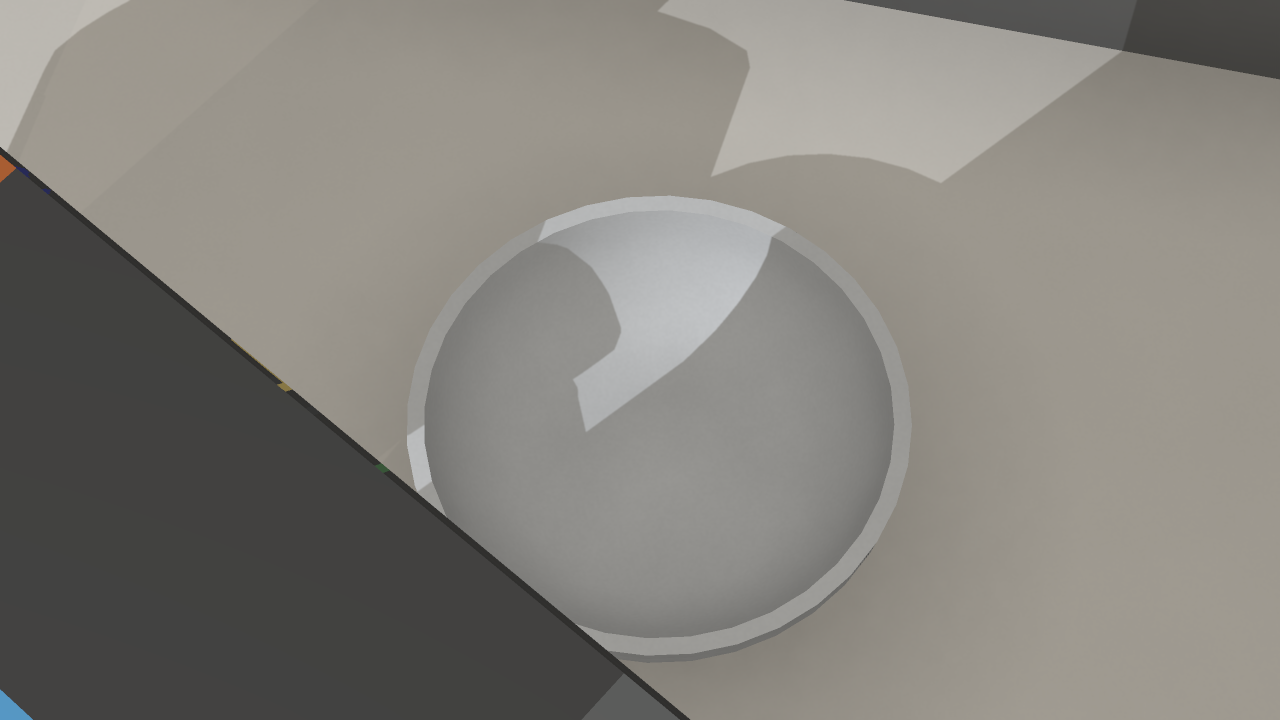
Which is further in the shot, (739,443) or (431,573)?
(739,443)

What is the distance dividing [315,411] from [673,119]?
0.269 meters

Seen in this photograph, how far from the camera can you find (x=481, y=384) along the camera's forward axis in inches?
17.78

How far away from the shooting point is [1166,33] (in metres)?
0.487

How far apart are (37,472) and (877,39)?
0.299 meters

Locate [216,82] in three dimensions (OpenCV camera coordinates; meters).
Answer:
(-0.083, -0.055, 0.496)

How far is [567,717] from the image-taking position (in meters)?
0.216

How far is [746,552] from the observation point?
0.447 m

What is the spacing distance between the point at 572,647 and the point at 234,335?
0.264m

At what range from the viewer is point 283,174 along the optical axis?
0.486 meters

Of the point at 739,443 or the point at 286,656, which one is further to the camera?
the point at 739,443

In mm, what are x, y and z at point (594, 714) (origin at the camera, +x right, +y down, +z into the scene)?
(-4, 30, 216)

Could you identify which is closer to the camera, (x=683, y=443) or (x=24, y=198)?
(x=24, y=198)

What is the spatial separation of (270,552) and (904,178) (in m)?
0.279

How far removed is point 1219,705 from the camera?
437mm

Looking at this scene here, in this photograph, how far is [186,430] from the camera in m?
0.228

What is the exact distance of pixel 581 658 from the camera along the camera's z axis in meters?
0.218
